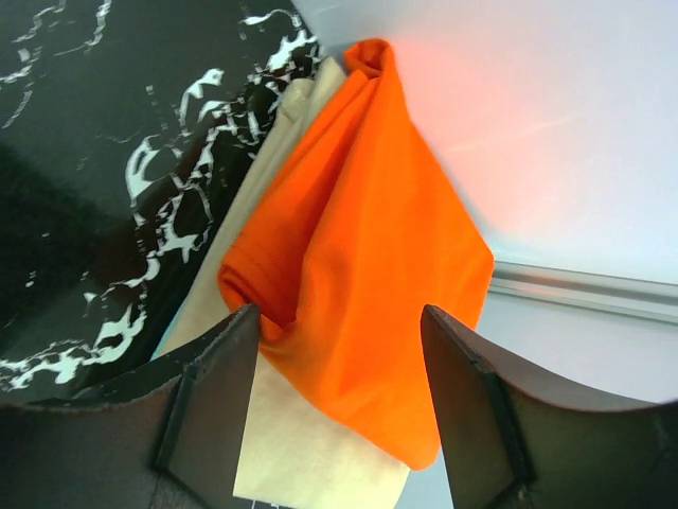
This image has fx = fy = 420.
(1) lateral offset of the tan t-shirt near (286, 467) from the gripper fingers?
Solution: About 2.8 cm to the left, I think.
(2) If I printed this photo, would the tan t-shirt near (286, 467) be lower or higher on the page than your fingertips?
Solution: In the photo, the tan t-shirt near (286, 467) appears lower than the fingertips.
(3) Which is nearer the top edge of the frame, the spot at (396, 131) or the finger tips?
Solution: The spot at (396, 131) is nearer the top of the frame than the finger tips.
